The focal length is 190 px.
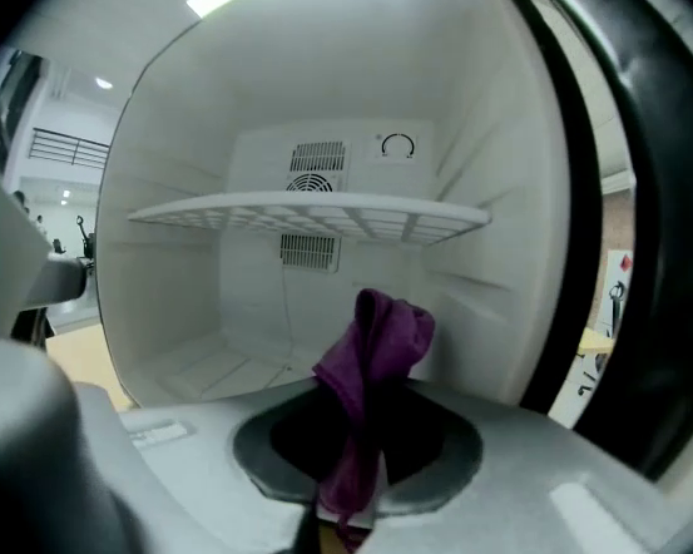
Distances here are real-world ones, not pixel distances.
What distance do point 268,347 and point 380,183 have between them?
0.315 meters

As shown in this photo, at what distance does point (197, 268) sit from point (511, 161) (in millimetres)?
387

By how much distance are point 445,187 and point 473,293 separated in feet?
0.416

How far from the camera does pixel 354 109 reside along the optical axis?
0.220 meters

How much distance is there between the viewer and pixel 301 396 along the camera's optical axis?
0.231ft

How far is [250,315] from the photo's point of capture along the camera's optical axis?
1.034 feet

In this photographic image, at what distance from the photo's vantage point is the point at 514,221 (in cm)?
5.7

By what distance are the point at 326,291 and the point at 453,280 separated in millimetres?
187

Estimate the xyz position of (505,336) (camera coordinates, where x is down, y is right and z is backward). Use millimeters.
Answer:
(23, 60, -56)

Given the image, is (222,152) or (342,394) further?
(222,152)

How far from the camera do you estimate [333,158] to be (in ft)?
0.838

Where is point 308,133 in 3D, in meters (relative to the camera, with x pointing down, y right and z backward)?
(-0.227, -0.063, -0.259)

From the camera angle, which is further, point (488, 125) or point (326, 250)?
point (326, 250)

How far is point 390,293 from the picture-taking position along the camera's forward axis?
255 mm

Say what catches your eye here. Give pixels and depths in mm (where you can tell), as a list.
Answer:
- fridge (173, 310)
- cloth (375, 347): 91 mm

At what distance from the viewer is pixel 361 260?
0.862 ft

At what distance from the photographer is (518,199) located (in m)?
0.054
